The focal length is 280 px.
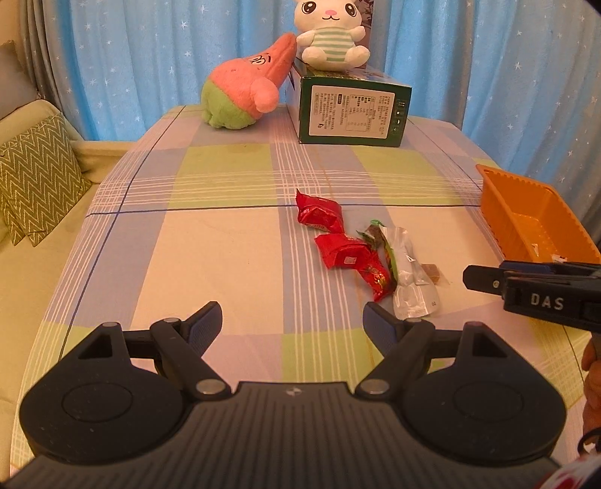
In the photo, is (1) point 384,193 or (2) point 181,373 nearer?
(2) point 181,373

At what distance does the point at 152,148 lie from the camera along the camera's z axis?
1.511 ft

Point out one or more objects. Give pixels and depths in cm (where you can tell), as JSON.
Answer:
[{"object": "white bunny plush", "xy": [329, 36], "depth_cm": 38.3}, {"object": "silver pouch", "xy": [406, 274], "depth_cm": 26.2}, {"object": "small brown candy", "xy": [432, 273], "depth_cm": 27.7}, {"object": "pink plush", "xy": [243, 94], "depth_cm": 45.4}, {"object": "zigzag cushion", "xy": [36, 181]}, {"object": "green box", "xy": [351, 111], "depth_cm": 44.8}]

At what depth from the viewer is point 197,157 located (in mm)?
437

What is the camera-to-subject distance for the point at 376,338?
0.374 ft

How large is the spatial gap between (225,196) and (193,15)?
0.689 m

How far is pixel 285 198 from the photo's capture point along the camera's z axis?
0.367 metres

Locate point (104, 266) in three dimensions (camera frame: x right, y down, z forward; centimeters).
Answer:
(-21.7, 3.3, 27.0)

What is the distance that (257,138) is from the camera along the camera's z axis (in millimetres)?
492

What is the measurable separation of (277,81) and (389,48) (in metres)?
0.384

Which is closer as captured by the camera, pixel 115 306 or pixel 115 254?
pixel 115 306

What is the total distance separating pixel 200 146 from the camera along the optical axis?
18.28 inches

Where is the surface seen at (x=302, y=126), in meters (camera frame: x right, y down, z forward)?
(0.017, -0.192, 0.460)

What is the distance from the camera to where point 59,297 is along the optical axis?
23.1 cm

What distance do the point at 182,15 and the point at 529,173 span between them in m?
1.331

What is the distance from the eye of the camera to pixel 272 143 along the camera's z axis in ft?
1.565

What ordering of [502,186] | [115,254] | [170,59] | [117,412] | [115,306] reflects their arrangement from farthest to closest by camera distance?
[170,59] > [502,186] > [115,254] > [115,306] > [117,412]

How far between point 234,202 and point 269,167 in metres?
0.093
